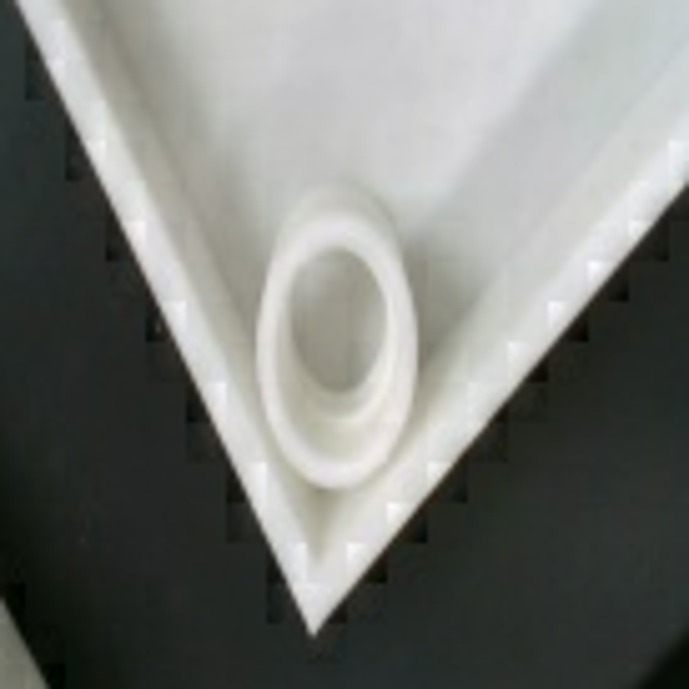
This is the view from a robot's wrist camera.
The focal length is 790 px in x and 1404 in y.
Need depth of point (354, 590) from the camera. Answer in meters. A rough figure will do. 0.20 meters
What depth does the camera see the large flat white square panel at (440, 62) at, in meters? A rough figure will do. 0.18 meters
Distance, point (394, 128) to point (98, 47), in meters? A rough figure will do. 0.06 meters
